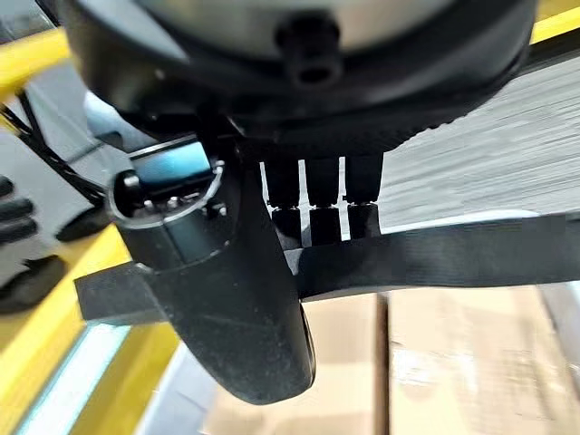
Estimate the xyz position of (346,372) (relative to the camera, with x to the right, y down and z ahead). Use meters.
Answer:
(0.082, 0.210, 0.387)

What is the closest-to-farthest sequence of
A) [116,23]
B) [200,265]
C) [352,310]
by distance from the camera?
[116,23] < [200,265] < [352,310]

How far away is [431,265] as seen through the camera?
0.348 ft

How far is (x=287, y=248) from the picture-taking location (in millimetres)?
133

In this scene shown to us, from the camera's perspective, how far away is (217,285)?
6.9cm

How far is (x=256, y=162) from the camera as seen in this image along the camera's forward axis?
77 mm

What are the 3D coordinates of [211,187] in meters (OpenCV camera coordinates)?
(-0.018, -0.009, 0.063)

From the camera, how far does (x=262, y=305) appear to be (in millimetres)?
76

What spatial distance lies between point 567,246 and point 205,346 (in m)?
0.13

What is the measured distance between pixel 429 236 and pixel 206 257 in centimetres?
8.8

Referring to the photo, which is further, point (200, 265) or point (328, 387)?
point (328, 387)

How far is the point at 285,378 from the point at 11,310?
775 millimetres

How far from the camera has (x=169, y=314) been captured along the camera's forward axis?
74mm

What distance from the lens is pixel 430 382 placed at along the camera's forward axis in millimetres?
336

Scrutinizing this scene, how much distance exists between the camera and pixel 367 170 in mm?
121

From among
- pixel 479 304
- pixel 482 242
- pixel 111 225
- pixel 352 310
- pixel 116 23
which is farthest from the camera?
pixel 111 225

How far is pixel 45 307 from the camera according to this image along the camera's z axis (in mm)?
564

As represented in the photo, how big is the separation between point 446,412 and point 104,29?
420 millimetres

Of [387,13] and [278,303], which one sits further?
[278,303]

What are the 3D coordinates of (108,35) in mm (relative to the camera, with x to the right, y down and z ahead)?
(-30, -31, 45)

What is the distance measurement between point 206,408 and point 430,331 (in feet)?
1.28

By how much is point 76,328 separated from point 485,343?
0.71 meters
